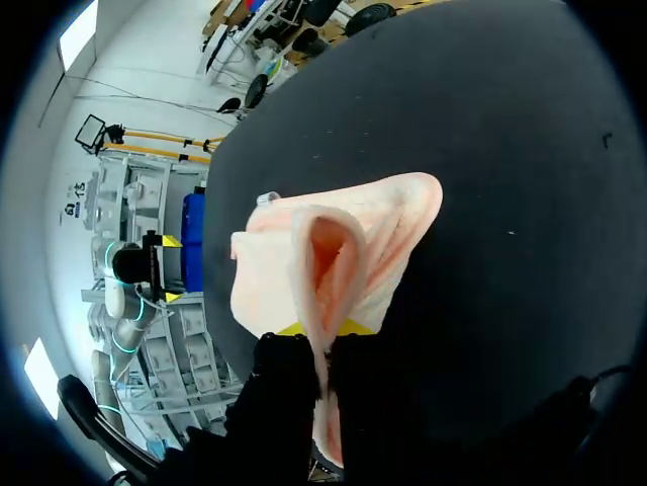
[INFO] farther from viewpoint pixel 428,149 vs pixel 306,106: pixel 306,106
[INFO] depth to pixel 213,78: 171.8 cm
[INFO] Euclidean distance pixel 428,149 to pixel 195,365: 265.7 cm
